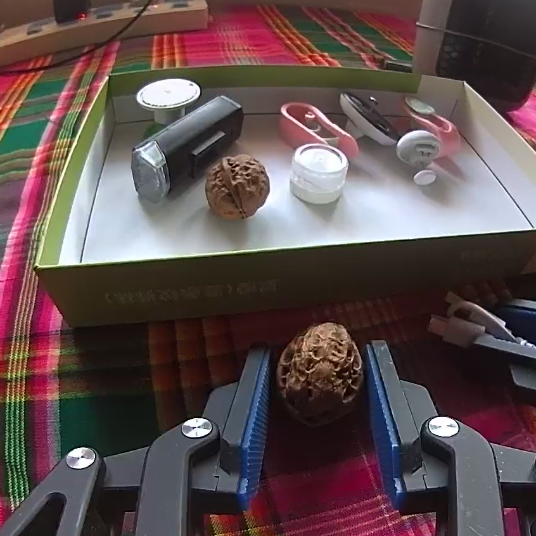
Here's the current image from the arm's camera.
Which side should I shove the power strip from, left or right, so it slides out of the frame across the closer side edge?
right
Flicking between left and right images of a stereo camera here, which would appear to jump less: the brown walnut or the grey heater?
the grey heater
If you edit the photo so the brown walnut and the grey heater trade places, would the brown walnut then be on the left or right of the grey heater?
right
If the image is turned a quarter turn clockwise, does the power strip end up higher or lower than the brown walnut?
higher
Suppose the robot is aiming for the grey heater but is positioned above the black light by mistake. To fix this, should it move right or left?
right
